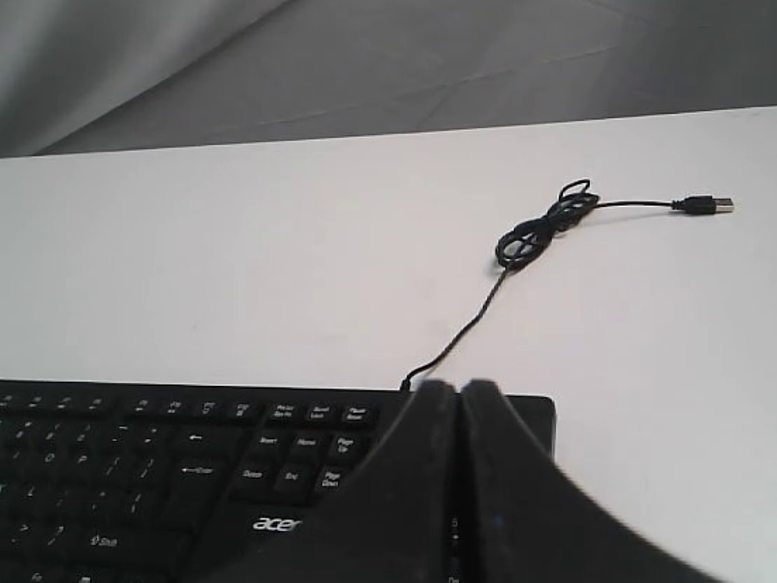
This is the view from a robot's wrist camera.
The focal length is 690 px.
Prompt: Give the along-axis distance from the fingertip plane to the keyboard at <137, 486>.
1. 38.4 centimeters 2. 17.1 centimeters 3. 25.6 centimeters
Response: 2. 17.1 centimeters

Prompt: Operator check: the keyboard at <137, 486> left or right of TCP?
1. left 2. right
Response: 1. left

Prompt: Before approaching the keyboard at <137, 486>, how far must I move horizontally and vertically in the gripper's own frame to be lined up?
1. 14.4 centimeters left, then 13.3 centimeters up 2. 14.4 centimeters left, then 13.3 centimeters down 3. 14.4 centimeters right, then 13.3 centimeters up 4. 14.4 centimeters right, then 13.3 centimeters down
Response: 2. 14.4 centimeters left, then 13.3 centimeters down

